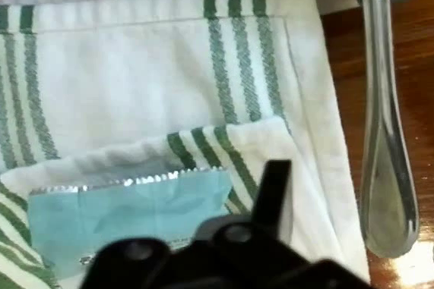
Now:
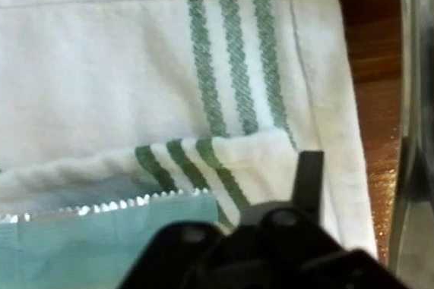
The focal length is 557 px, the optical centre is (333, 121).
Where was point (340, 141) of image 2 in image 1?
[325, 127]
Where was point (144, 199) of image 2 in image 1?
[174, 174]
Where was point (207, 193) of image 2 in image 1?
[222, 169]
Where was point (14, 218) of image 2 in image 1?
[75, 189]
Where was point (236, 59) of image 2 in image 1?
[244, 64]
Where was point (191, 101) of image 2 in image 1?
[210, 97]
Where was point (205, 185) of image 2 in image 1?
[220, 165]
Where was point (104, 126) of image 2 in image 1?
[143, 119]
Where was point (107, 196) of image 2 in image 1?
[144, 173]
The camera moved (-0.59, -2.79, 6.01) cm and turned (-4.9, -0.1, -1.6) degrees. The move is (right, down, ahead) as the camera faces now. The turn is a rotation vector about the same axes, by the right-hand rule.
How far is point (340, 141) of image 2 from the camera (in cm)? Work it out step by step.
Match in image 1: (325, 127)
Lens distortion: small
With the camera's turn undone = (325, 127) rotated by (4.9, 0.1, 1.6) degrees = (326, 79)
Parallax in y = 79 − 141 = -62 px
Pixels from centre = 79 − 121 = -42 px
Depth = (focal length × move down − pixels from centre × move ahead) ÷ parallax = (557 × (-2.79) − (-42) × 6.01) ÷ (-62) = (-1554.03 − (-252.42)) ÷ (-62) = -1301.61 ÷ (-62) = 21.0 cm
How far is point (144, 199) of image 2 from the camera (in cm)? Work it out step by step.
Match in image 1: (174, 174)
Lens distortion: small
With the camera's turn undone = (174, 174) rotated by (4.9, 0.1, 1.6) degrees = (175, 122)
Parallax in y = 122 − 199 = -77 px
Pixels from centre = 122 − 121 = 1 px
Depth = (focal length × move down − pixels from centre × move ahead) ÷ parallax = (557 × (-2.79) − 1 × 6.01) ÷ (-77) = (-1554.03 − 6.01) ÷ (-77) = -1560.04 ÷ (-77) = 20.3 cm
